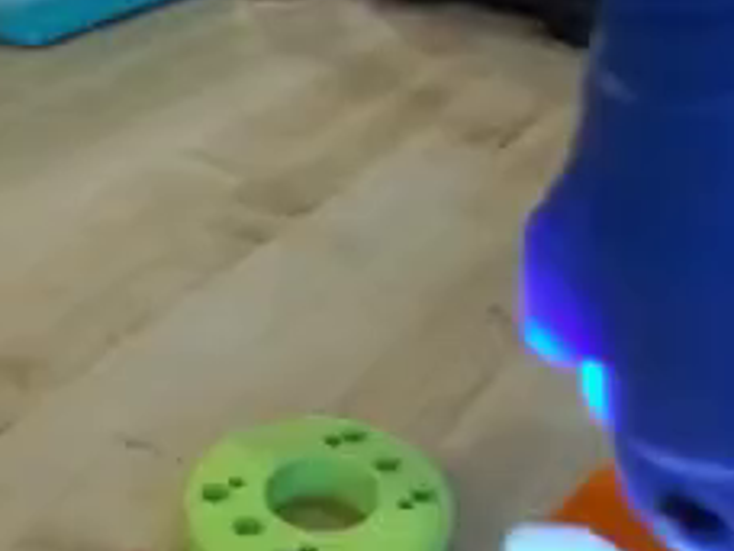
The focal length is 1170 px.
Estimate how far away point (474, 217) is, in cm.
62.3
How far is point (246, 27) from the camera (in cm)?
80.9
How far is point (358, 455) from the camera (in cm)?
42.1
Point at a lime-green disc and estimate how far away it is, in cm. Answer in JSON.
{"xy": [313, 501], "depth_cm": 41.8}
